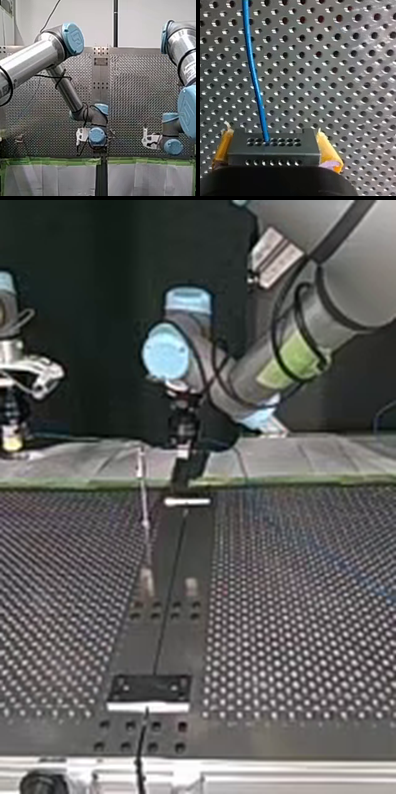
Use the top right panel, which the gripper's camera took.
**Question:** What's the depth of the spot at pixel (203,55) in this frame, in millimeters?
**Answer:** 305 mm

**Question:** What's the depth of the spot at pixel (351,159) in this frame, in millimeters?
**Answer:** 367 mm

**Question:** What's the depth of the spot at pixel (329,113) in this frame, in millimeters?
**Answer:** 339 mm

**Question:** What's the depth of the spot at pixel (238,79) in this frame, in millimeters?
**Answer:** 316 mm

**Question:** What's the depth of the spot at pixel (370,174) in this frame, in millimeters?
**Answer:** 380 mm

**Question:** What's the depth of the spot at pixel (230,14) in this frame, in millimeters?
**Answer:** 282 mm

